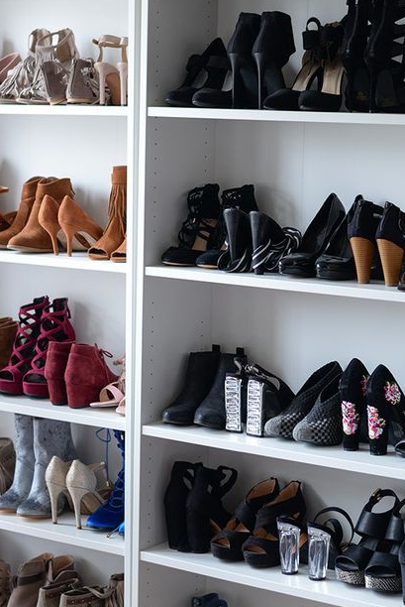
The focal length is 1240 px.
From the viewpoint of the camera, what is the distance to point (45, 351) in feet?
11.9

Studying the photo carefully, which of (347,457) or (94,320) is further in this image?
(94,320)

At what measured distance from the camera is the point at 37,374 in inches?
141

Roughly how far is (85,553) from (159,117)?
53.6 inches

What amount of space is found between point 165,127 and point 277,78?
329 mm

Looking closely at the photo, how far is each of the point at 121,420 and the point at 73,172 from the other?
80cm

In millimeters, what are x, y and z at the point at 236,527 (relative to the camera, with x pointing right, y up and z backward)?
(89, -585, -3315)

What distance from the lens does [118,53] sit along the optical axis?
3547mm

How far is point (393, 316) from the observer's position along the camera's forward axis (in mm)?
3175

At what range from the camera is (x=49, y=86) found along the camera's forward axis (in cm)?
340

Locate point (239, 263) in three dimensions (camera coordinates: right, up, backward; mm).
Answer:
(93, 102, -3146)

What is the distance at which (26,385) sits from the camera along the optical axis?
3586 mm

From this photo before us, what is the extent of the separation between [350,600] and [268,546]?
0.95ft

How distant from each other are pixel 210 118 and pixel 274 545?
1.10 meters

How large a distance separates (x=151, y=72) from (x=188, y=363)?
793 millimetres

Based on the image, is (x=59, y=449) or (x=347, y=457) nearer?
(x=347, y=457)

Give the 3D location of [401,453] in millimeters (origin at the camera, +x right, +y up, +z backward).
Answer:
(472, -355, -2979)

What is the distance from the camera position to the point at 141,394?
10.8 ft

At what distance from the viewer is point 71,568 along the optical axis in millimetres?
3754

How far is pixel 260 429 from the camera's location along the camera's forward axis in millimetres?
3206
